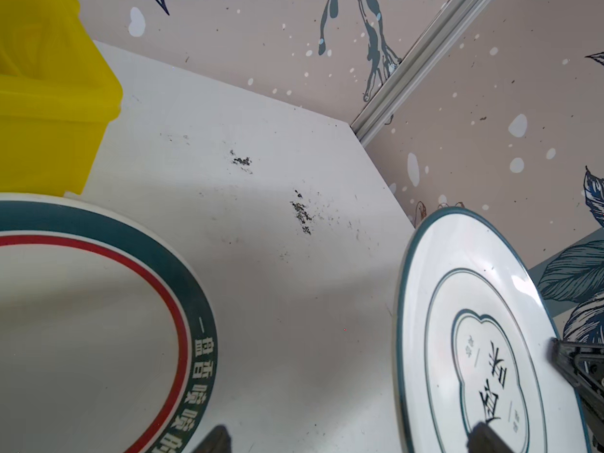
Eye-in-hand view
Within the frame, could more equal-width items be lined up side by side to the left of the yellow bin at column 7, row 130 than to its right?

no

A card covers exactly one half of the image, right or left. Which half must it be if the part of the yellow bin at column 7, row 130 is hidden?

left

